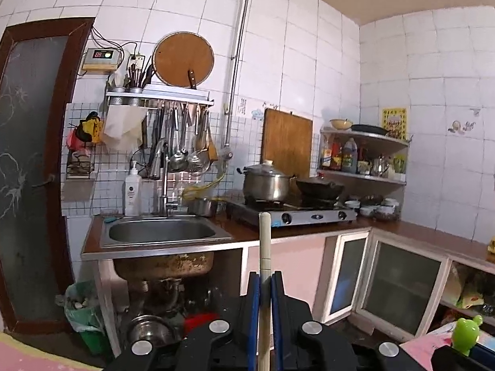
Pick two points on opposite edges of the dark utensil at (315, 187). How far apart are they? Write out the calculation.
True size ≈ 27.8 cm
Endpoints: (296, 185), (342, 191)
Apparent size = √((342 − 296)² + (191 − 185)²) = 46 px
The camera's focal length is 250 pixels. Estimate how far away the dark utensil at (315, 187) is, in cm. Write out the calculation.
Depth = focal length × true size ÷ apparent size = 250 × 27.8 ÷ 46 = 151.1 cm
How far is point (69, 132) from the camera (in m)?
0.919
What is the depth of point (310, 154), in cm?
181.3
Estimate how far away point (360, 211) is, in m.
1.855
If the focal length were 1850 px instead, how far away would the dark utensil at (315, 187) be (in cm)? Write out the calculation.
Depth = focal length × true size ÷ apparent size = 1850 × 27.8 ÷ 46 = 1118.0 cm
